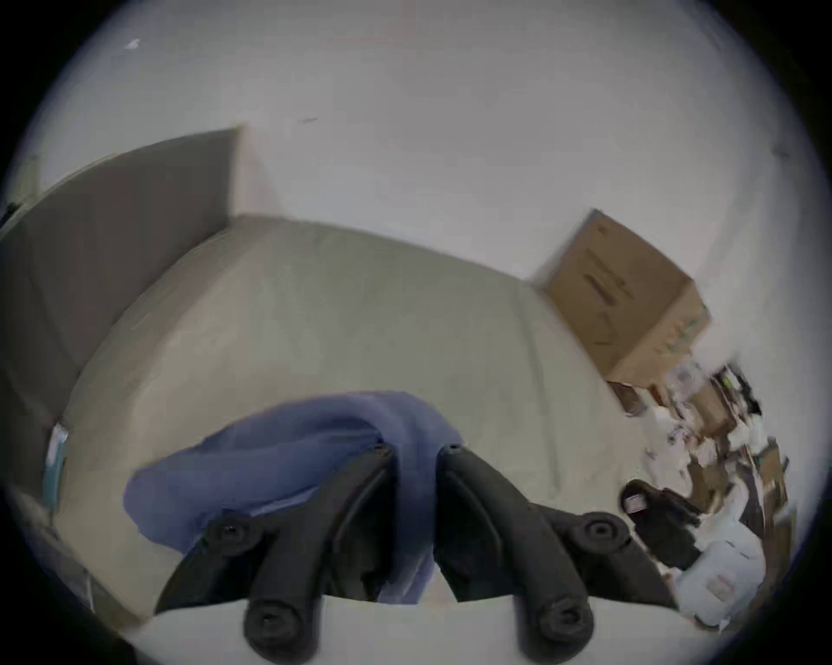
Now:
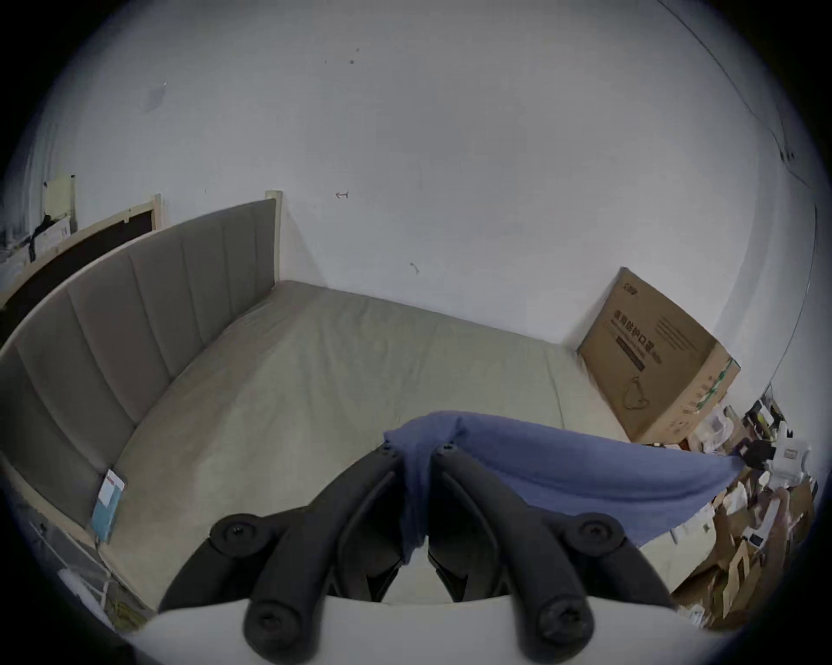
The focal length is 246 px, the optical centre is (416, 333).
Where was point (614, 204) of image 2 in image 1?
[585, 144]
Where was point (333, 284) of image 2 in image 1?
[289, 216]
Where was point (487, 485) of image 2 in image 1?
on the gripper
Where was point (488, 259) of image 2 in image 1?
[451, 186]
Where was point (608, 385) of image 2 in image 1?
[577, 323]
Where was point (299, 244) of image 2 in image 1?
[254, 178]
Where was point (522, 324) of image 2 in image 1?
[487, 257]
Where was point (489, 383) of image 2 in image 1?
[451, 306]
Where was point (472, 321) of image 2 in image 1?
[435, 252]
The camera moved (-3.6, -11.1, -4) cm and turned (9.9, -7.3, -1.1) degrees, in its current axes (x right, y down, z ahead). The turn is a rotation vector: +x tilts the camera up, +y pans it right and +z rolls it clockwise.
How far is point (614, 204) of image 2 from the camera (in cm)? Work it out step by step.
In image 1: (585, 144)
Lens distortion: too large to triangulate
Depth ≈ 71.4 cm
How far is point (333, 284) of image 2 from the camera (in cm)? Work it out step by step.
In image 1: (289, 216)
Lens distortion: too large to triangulate
Depth ≈ 100.5 cm
